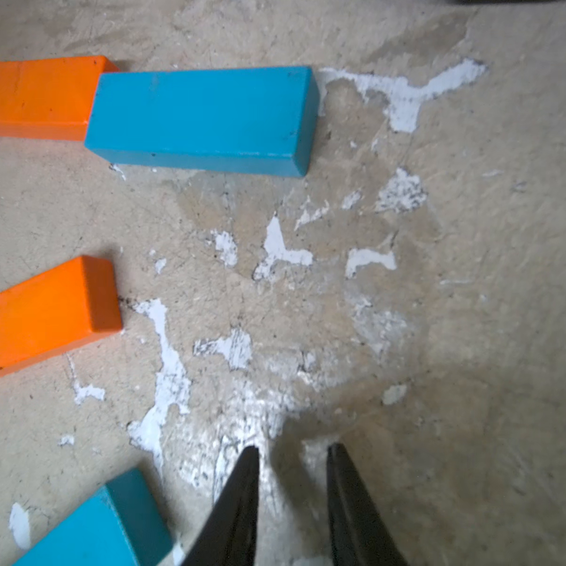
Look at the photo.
move needed by the fingertips to reach the sky-blue block at column 232, row 120, gripper frame
Give it in cm. 2.1 centimeters left, 8.5 centimeters up and 5.5 centimeters forward.
Q: how far are the fingertips from the orange block at column 53, row 313 (cm)? I estimate 10.3 centimeters.
